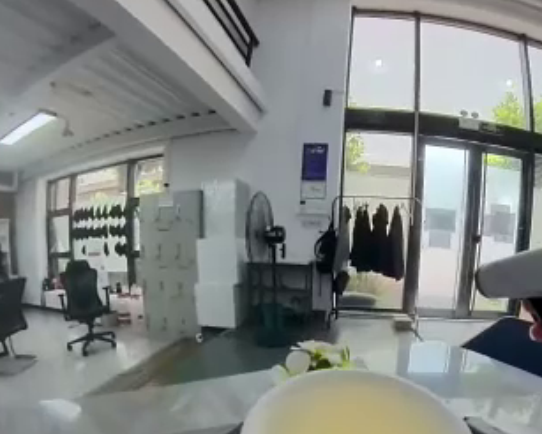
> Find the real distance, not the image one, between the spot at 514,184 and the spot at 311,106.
About 2927 millimetres.
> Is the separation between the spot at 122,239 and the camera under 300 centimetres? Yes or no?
No.
